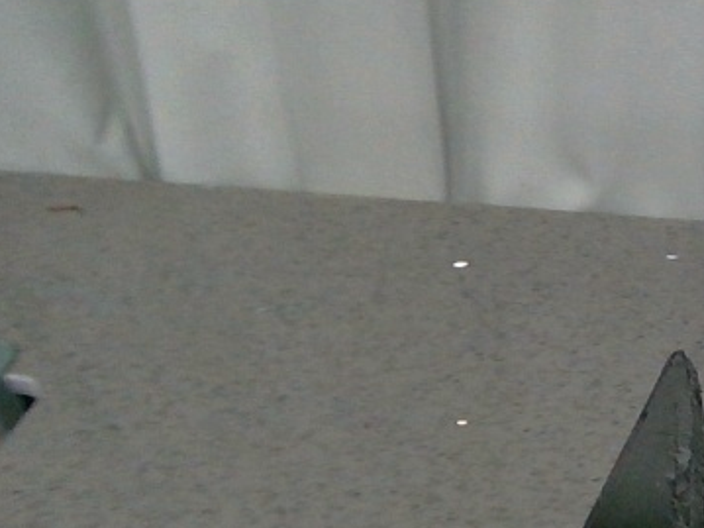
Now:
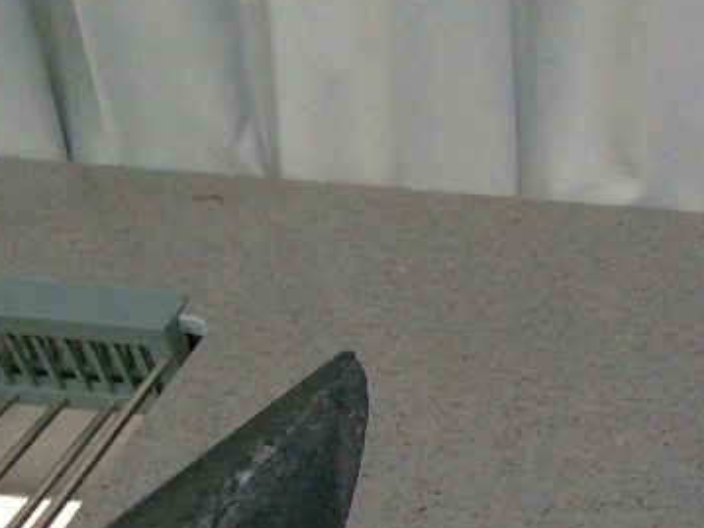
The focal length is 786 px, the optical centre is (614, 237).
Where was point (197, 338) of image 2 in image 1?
[30, 401]
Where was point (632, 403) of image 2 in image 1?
[574, 485]
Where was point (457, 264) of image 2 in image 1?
[368, 293]
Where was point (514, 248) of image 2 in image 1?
[439, 270]
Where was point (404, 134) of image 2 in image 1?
[305, 130]
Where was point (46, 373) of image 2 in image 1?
out of view
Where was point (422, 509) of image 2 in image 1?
out of view
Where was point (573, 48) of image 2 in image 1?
[505, 25]
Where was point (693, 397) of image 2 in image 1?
hidden
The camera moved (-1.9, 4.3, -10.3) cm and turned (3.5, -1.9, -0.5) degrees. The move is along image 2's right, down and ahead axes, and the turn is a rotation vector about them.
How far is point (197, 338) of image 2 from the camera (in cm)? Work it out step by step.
Same point in image 1: (30, 401)
Lens distortion: too large to triangulate
Depth by eye ≈ 51.5 cm
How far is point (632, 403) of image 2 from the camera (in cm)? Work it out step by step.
Same point in image 1: (574, 485)
Lens distortion: small
Corrected for the turn = (574, 485) rotated by (-3.5, 1.9, 0.5) degrees = (597, 538)
Parallax in y = 538 − 403 = 135 px
Pixels from centre = 538 − 237 = 301 px
Depth = (focal length × move down − pixels from centre × move ahead) / parallax = (786 × 4.3 − 301 × (-10.3)) / 135 = (3379.8 − (-3100.3)) / 135 = 6480.1 / 135 = 48.0 cm
